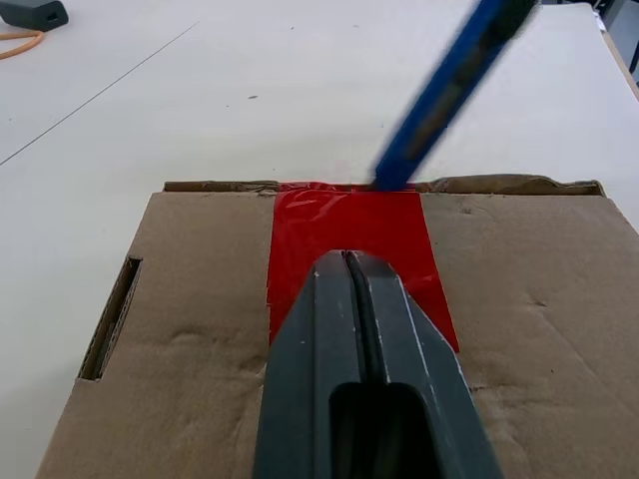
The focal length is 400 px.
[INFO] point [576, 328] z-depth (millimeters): 98
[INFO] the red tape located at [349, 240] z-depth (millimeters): 110
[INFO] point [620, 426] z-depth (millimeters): 82
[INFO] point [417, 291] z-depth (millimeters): 101
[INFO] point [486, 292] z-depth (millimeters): 106
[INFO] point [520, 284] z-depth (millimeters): 108
